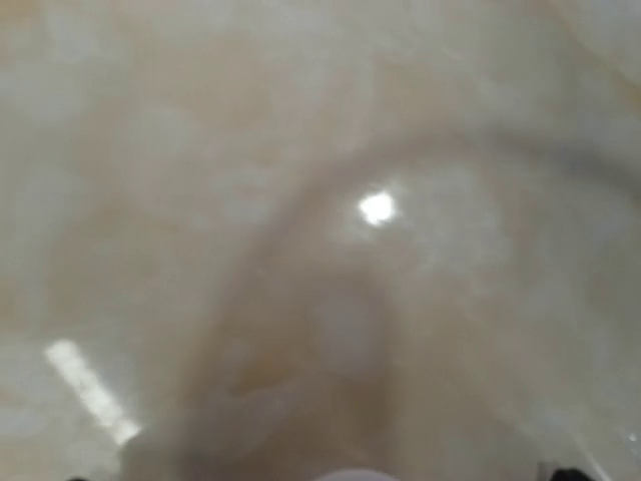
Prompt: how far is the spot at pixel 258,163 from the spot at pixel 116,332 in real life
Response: approx 1.8 inches

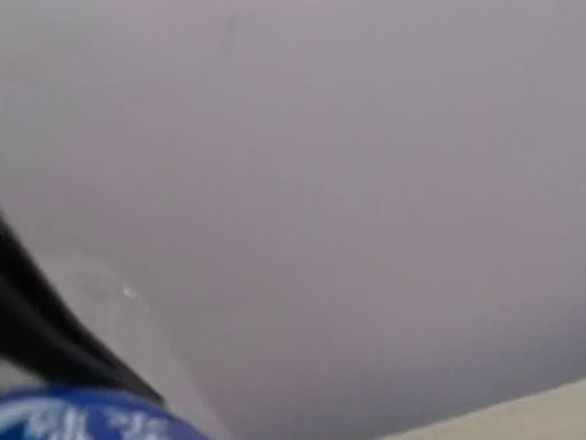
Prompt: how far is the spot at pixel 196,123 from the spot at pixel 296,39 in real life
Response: approx 3.2 inches

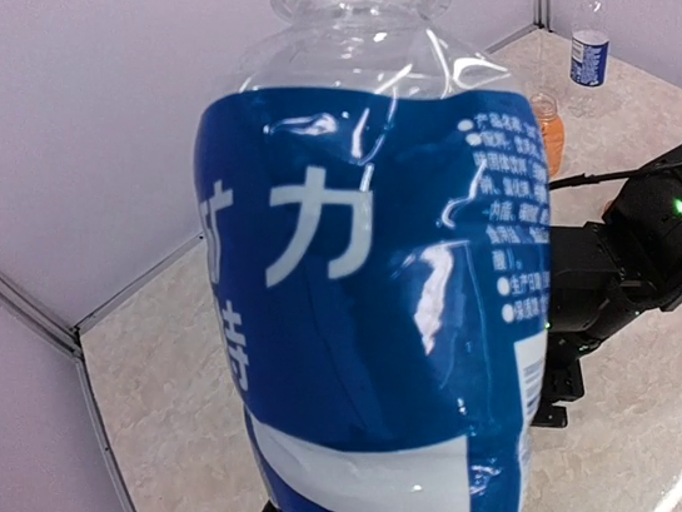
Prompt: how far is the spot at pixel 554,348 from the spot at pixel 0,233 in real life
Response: approx 27.0 inches

